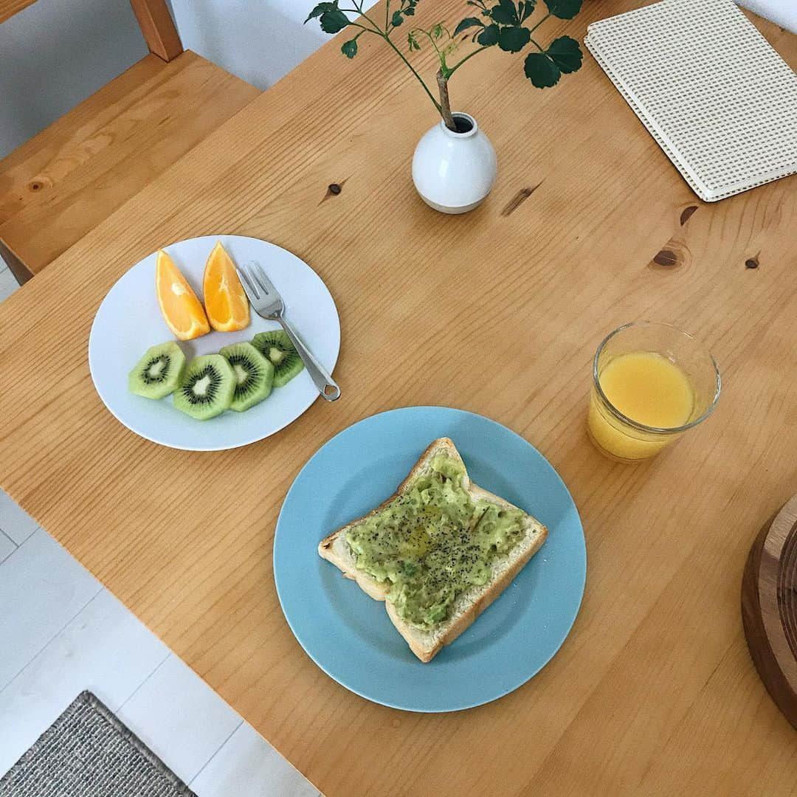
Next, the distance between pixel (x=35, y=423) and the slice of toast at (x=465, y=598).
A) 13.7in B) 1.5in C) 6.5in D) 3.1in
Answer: A)
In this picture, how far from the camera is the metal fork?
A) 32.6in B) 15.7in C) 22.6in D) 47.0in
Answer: A)
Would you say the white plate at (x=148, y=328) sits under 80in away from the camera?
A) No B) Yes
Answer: B)
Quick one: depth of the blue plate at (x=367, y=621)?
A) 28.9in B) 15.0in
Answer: A)
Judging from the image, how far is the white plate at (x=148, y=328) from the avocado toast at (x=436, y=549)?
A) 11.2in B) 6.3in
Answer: A)
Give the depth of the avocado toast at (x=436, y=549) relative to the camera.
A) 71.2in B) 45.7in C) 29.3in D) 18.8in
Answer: C)
